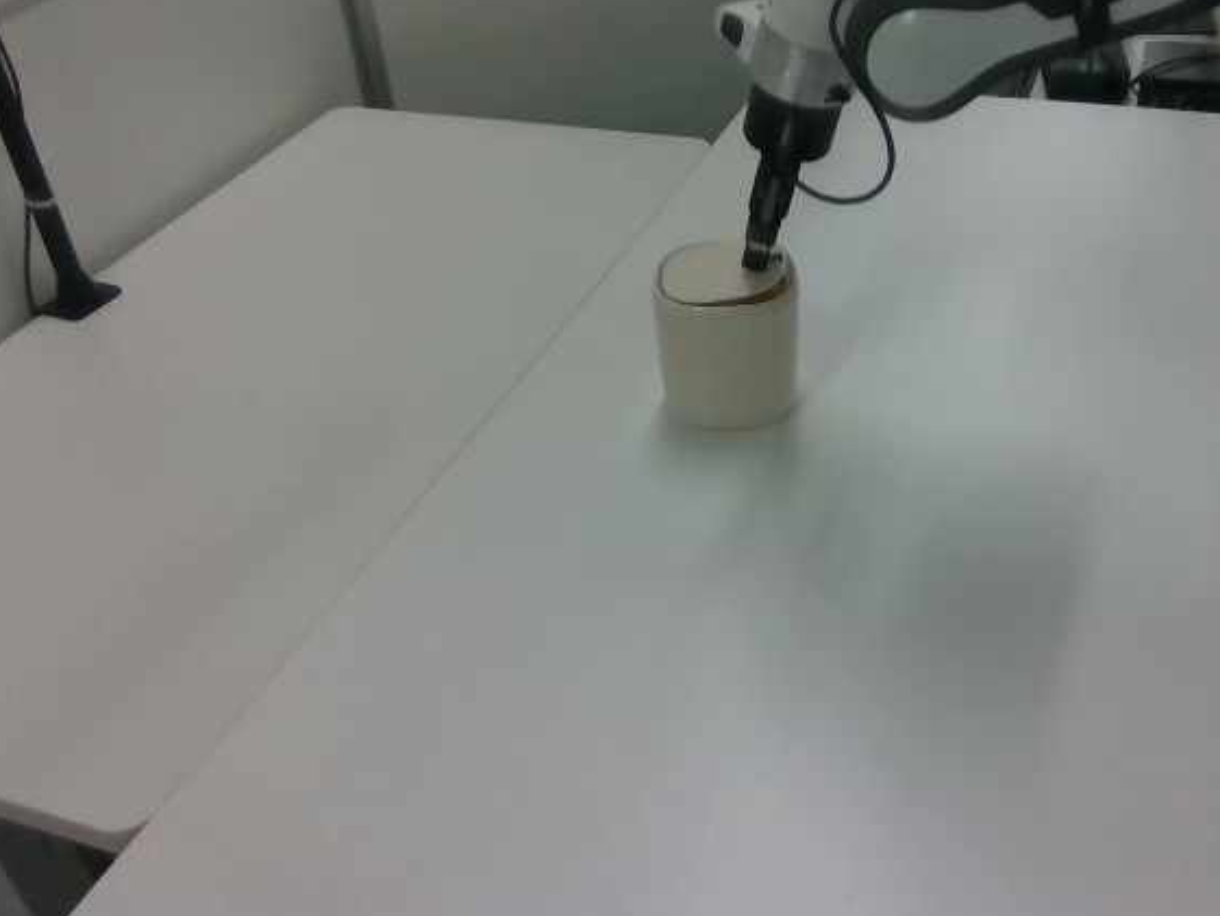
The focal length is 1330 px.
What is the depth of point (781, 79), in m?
1.008
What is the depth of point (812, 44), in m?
0.983
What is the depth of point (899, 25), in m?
0.866
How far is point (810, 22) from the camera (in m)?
0.974
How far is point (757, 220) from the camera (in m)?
1.075
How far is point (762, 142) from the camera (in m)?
1.057
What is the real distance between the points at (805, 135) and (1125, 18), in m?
0.277
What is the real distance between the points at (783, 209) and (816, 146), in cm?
7.4
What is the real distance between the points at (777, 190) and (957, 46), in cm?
24.0
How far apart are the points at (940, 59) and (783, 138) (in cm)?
19.9
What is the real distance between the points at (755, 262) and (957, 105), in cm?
29.6
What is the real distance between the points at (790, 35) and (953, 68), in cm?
16.0
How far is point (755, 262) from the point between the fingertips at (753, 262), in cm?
1.7
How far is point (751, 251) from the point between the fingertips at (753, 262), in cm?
2.5
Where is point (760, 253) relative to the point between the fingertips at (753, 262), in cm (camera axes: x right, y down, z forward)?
0.4, -0.4, -2.4
